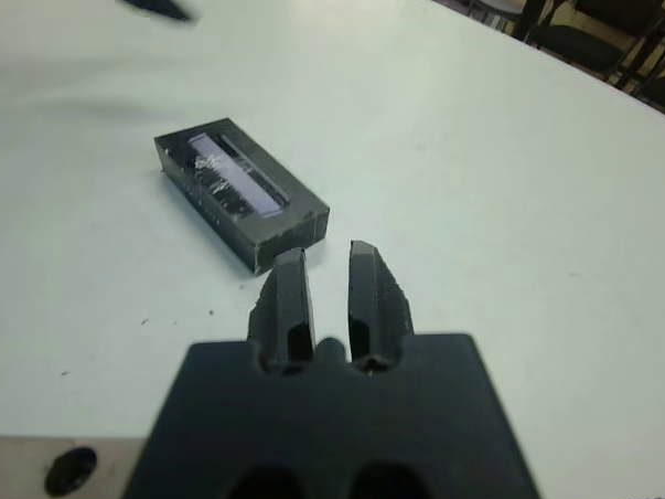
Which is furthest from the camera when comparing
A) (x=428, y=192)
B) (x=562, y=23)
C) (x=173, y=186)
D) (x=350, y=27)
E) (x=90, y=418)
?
(x=562, y=23)

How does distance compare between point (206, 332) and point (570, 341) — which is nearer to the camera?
point (206, 332)

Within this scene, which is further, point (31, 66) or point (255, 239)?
point (31, 66)

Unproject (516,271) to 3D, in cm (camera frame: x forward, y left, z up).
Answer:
(21.7, -12.4, -1.5)

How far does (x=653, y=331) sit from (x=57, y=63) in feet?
1.732

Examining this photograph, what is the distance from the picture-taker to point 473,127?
1.105 ft

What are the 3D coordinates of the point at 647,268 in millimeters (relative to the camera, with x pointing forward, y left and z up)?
(237, -236, -14)

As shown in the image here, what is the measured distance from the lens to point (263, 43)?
39.7cm

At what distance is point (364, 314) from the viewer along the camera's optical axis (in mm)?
79

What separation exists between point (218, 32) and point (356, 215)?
0.327 m

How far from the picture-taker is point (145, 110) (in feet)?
0.909

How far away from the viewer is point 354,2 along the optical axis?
0.556 metres

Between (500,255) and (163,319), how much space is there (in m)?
0.212

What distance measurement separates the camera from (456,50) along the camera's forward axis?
479 millimetres

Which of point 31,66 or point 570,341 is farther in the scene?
point 31,66

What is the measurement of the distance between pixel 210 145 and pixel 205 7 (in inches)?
13.94

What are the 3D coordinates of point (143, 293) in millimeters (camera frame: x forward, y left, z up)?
(171, 98, -23)

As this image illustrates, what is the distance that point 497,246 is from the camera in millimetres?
229

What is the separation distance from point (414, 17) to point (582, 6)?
254.9cm

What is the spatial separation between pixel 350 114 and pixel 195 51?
0.616 feet

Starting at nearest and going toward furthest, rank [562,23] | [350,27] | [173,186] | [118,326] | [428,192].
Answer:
[118,326]
[173,186]
[428,192]
[350,27]
[562,23]

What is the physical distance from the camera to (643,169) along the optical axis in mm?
334

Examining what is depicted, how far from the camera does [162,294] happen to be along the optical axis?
17.2 cm
